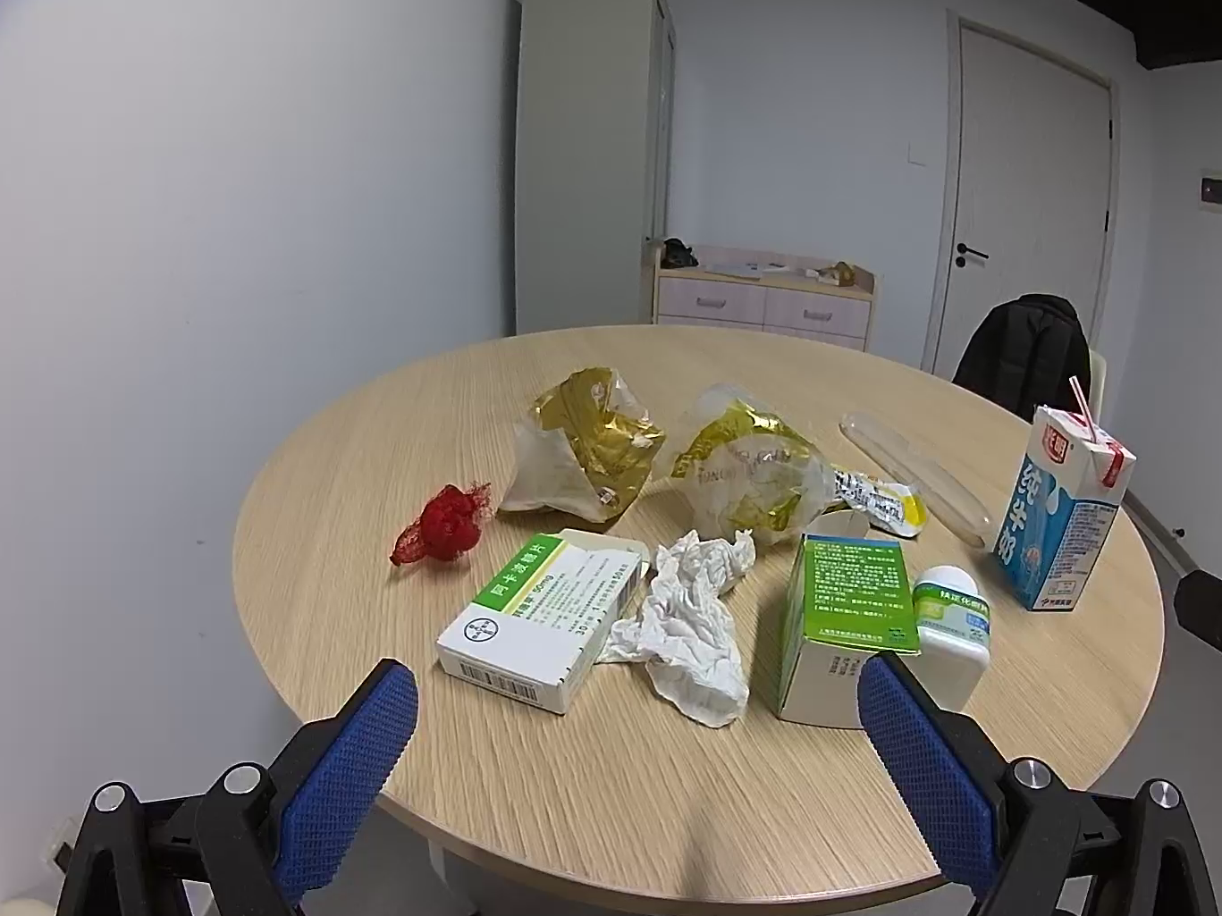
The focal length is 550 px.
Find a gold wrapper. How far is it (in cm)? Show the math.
Pixel: (612, 446)
Opposite edges: (566, 378), (642, 486)
Size in the image = sqrt((642 - 566)**2 + (486 - 378)**2) = 132 px
True size ~ 8.9 cm
Depth = focal length * true size / size in the image = 550 * 8.9 / 132 = 37.1 cm
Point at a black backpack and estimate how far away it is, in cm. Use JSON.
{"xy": [1020, 361], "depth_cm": 93.7}
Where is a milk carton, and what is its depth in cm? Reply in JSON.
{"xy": [1074, 478], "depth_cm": 22.2}
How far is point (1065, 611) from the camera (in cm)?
25.7
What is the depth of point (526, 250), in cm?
144.4
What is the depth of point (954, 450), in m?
0.460
